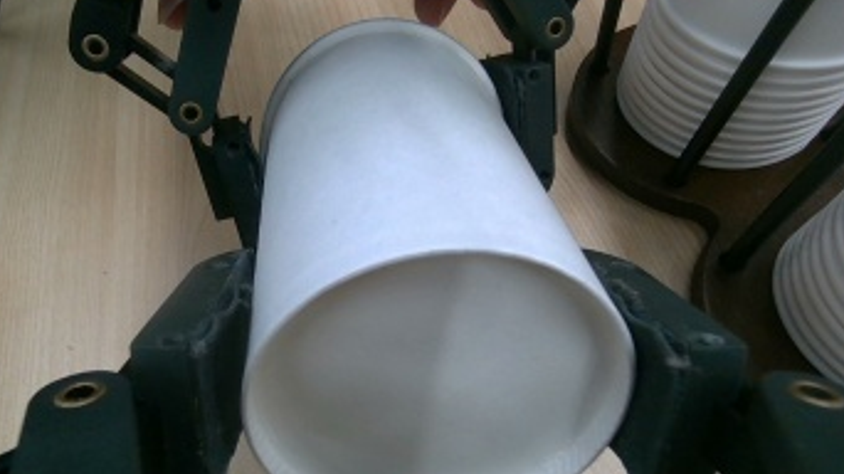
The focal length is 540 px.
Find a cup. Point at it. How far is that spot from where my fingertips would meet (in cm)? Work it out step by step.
Where the fingertips would meet: pixel (409, 290), depth ≈ 11.2 cm
Cup: pixel (438, 376), depth ≈ 7.3 cm
Forward = object depth - fingertip depth = 7.3 - 11.2 = -3.9 cm
Right of the fingertips ≈ 0.1 cm
Down from the fingertips ≈ 0.9 cm
Total distance = sqrt(forward^2 + right^2 + down^2) = sqrt((-3.9)^2 + 0.1^2 + 0.9^2) = 4.0 cm
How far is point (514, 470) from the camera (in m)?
0.080
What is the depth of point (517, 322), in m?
0.069
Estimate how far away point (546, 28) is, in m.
0.128
